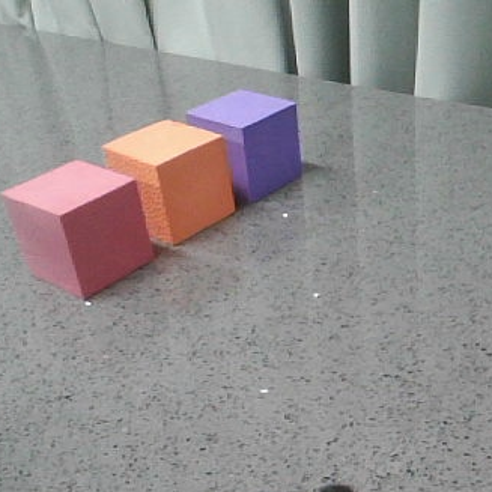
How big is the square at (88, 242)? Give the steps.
Real span ≈ 8.3 cm
Endpoints: (58, 168), (106, 287)
Apparent span = √((106 − 58)² + (287 − 168)²) = 128 px
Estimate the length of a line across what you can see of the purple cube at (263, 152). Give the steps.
Real span ≈ 8.1 cm
Endpoints: (231, 93), (281, 185)
Apparent span = √((281 − 231)² + (185 − 93)²) = 105 px
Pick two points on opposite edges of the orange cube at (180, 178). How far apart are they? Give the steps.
Real span ≈ 8.2 cm
Endpoints: (151, 124), (206, 226)
Apparent span = √((206 − 151)² + (226 − 124)²) = 116 px
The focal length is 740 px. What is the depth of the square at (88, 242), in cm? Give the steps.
Depth = focal length × real span / apparent span = 740 × 8.3 / 128 = 48.0 cm
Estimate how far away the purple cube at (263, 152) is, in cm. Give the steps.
Depth = focal length × real span / apparent span = 740 × 8.1 / 105 = 57.1 cm
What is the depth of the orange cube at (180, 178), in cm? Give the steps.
Depth = focal length × real span / apparent span = 740 × 8.2 / 116 = 52.3 cm
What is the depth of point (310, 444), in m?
0.35
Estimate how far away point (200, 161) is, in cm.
50.8
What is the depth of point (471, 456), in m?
0.34
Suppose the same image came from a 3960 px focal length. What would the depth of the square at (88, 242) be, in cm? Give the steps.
Depth = focal length × real span / apparent span = 3960 × 8.3 / 128 = 256.8 cm
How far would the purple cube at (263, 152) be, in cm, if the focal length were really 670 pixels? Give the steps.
Depth = focal length × real span / apparent span = 670 × 8.1 / 105 = 51.7 cm
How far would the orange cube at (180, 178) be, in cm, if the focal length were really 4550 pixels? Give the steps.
Depth = focal length × real span / apparent span = 4550 × 8.2 / 116 = 321.6 cm
